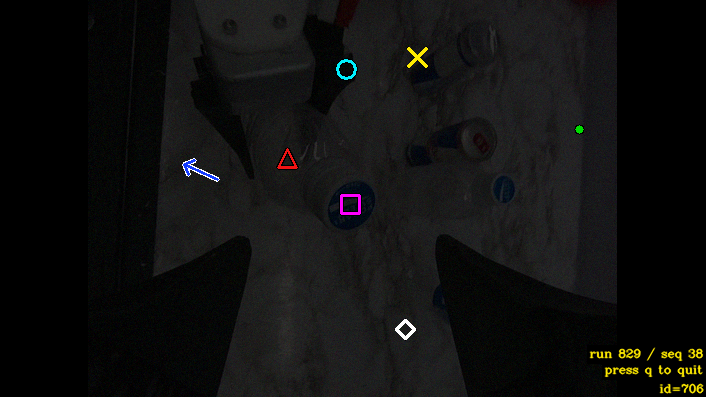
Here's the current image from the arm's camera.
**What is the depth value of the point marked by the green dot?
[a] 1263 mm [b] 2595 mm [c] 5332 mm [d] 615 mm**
[d]

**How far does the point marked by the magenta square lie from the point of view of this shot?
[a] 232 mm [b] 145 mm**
[b]

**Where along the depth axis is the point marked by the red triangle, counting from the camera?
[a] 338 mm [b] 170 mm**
[b]

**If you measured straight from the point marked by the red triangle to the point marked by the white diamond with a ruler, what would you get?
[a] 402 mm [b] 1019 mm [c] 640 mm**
[a]

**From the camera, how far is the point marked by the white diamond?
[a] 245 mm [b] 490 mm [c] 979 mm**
[b]

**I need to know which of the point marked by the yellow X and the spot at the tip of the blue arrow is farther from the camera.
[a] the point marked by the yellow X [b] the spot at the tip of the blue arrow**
[a]

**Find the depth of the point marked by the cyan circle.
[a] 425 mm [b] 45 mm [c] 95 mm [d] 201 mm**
[d]

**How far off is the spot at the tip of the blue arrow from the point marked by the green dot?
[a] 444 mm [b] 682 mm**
[b]

